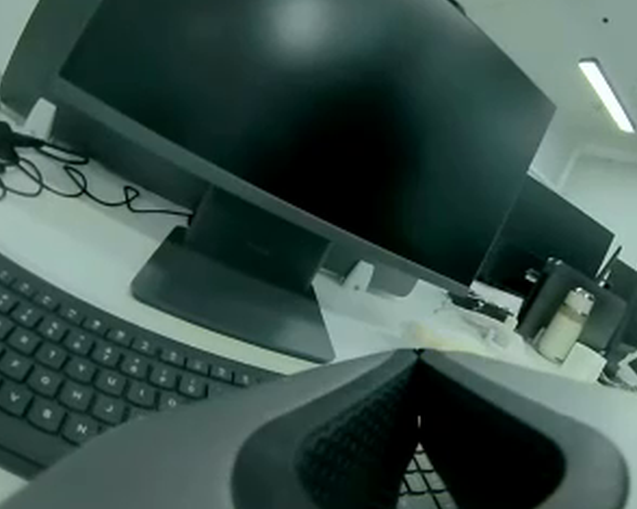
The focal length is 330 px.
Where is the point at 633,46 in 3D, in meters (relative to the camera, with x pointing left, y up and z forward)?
(-3.004, 1.982, 1.789)

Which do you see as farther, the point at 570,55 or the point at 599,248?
the point at 570,55

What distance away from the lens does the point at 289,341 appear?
0.355 meters

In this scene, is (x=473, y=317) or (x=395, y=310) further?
(x=473, y=317)

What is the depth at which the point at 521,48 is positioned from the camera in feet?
9.463

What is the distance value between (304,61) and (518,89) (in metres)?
0.287

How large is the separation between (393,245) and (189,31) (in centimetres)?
31.3

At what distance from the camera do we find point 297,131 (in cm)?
31.9

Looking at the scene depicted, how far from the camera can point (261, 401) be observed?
0.269 ft

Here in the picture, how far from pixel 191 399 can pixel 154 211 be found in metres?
0.320

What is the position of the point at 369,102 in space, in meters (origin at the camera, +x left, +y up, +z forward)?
(-0.048, 0.160, 0.319)

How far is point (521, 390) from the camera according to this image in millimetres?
73

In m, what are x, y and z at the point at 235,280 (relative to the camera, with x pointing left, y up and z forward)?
(0.100, -0.032, 0.409)

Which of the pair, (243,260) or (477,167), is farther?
(243,260)

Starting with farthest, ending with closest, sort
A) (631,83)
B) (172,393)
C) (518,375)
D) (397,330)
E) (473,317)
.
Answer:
(631,83), (473,317), (397,330), (172,393), (518,375)

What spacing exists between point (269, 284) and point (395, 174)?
0.709 feet

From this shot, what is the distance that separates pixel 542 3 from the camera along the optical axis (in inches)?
82.58

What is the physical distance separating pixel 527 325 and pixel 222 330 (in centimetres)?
81.6

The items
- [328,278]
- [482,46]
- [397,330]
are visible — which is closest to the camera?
[482,46]

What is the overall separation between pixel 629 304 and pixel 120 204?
1005 mm

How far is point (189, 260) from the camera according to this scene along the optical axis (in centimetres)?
39.6

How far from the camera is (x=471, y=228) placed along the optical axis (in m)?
0.395

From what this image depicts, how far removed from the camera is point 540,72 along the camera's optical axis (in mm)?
3067
